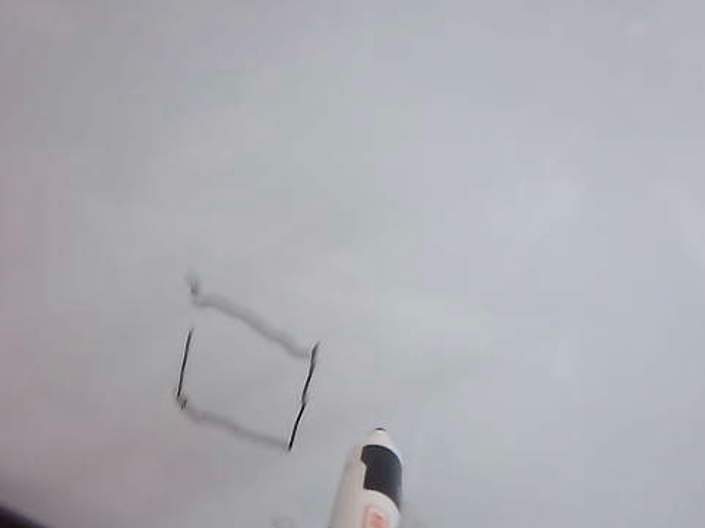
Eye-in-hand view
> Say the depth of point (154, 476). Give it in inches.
Close to 18.3 in.
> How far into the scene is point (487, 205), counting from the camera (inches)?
It's about 13.1 in away.
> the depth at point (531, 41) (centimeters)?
Looks like 30.3 cm.
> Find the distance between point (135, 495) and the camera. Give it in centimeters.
Estimated at 47.6 cm.
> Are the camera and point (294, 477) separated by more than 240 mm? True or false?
true
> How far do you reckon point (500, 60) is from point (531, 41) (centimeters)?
Roughly 1.6 cm in a straight line.
